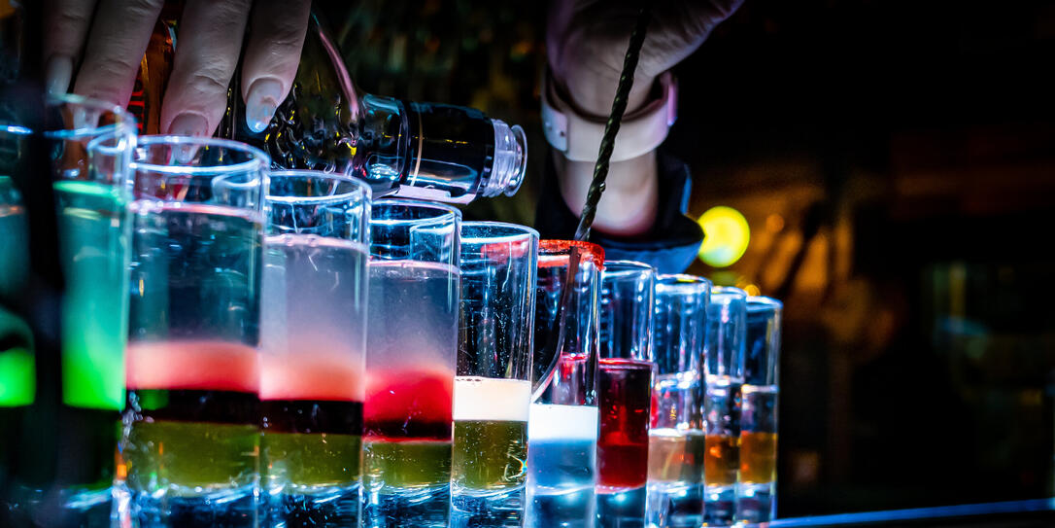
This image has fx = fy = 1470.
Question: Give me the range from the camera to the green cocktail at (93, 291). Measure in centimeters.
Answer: 40.9 centimeters

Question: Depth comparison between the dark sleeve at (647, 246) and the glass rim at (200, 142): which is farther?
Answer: the dark sleeve

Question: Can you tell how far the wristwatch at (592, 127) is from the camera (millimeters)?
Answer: 814 millimeters

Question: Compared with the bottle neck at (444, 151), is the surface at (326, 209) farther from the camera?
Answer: no

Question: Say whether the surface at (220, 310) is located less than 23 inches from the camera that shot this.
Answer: yes

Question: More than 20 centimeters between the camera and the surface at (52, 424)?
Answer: yes

